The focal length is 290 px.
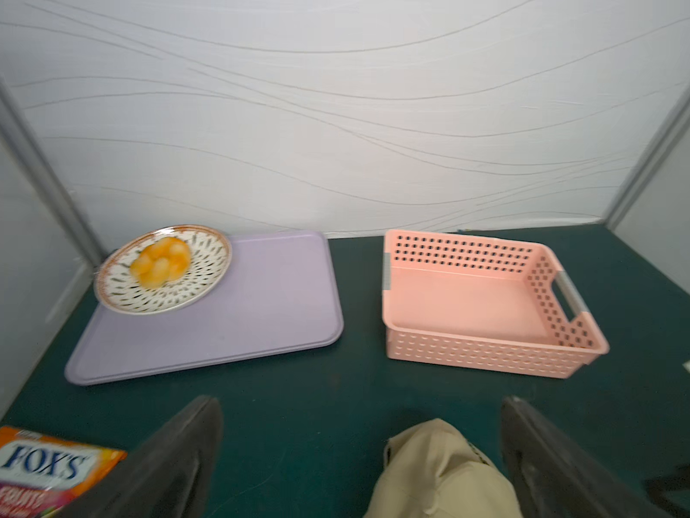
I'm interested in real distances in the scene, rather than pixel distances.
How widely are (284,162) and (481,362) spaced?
0.452m

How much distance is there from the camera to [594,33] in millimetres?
459

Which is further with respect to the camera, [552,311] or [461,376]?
[552,311]

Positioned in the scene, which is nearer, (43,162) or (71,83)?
(71,83)

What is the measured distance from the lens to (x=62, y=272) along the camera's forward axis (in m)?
0.540

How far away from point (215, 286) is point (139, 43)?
1.148 feet

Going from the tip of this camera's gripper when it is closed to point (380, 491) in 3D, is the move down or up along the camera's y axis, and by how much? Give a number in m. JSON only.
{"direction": "down", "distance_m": 0.154}

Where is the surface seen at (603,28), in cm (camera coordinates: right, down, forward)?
(43.5, -36.1, 45.5)

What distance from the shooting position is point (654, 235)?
62.6 cm

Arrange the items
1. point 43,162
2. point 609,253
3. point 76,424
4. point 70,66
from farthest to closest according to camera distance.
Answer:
point 609,253, point 43,162, point 70,66, point 76,424

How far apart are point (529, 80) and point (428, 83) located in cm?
18.8

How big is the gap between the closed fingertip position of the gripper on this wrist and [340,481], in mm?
300

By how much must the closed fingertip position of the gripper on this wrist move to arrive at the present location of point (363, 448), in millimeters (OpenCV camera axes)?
(18, 166, 259)

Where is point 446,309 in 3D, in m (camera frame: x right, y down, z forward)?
(0.176, 0.081, 0.497)

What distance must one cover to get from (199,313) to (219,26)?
39.9cm

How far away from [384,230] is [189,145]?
41.0cm

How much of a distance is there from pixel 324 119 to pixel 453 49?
23.3cm

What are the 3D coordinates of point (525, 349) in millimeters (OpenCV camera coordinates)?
(240, 112, 375)

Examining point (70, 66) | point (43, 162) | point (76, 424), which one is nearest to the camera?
point (76, 424)

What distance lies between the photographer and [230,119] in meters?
0.481

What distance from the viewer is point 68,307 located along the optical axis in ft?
1.793

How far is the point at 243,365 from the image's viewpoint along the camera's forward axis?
0.428 meters

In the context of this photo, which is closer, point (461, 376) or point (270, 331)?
point (461, 376)

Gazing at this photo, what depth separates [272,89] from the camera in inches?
18.08

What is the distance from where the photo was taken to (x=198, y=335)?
461 millimetres

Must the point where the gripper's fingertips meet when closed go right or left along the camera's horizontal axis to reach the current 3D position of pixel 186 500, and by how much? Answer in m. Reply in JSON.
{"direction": "left", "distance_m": 0.049}

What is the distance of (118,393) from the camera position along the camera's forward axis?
0.401m
